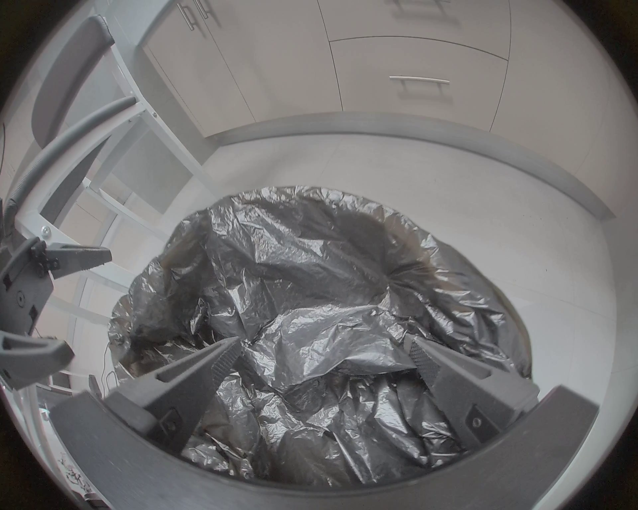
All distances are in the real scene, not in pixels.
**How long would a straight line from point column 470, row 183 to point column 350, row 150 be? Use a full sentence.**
The direct distance between point column 470, row 183 and point column 350, row 150 works out to 38.4 cm.

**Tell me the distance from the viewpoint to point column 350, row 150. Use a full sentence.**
From the lens, point column 350, row 150 is about 52.1 cm away.

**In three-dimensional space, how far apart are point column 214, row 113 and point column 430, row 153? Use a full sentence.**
In the real scene, point column 214, row 113 and point column 430, row 153 are separated by 91.1 cm, point to point.

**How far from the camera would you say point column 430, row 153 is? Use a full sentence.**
The range from the camera to point column 430, row 153 is 44.1 cm.

